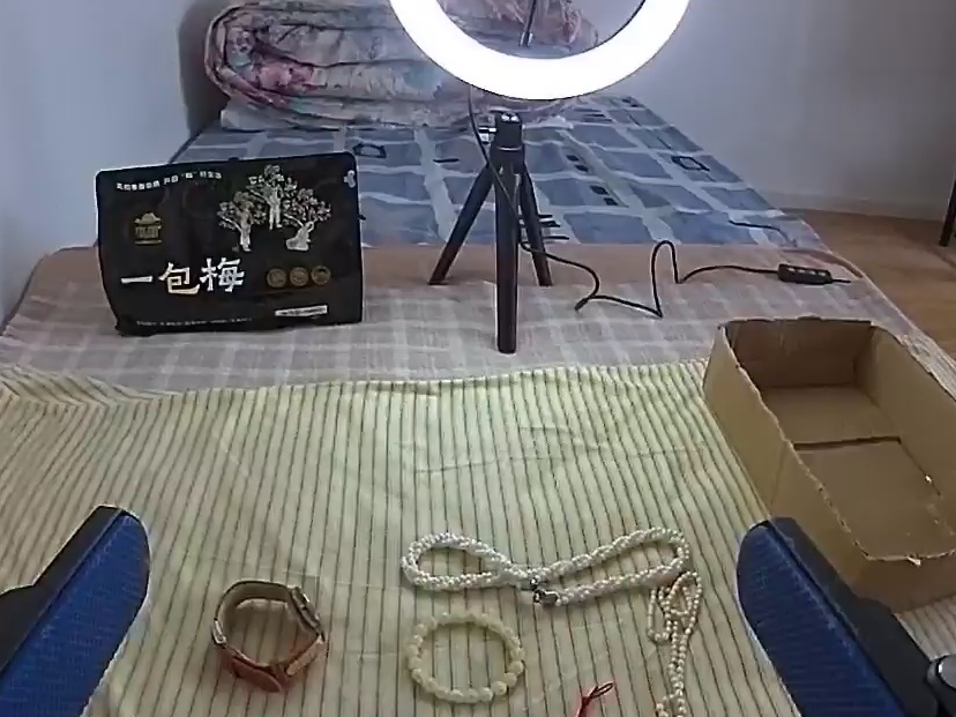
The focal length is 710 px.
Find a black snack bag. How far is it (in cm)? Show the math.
Location: (214, 246)
Edges: (224, 160), (234, 329)
Size in pixels = sqrt((234 - 224)^2 + (329 - 160)^2) = 169 px
Actual size ≈ 14.9 cm
Depth = focal length * actual size / size in pixels = 710 * 14.9 / 169 = 62.6 cm
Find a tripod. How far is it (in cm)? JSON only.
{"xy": [502, 178], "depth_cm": 61.3}
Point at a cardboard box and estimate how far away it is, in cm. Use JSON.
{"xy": [849, 439], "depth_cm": 48.4}
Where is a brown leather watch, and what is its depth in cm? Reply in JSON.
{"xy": [291, 667], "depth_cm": 31.6}
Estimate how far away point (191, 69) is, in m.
1.27
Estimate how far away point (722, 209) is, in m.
1.02
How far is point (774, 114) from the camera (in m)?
1.83
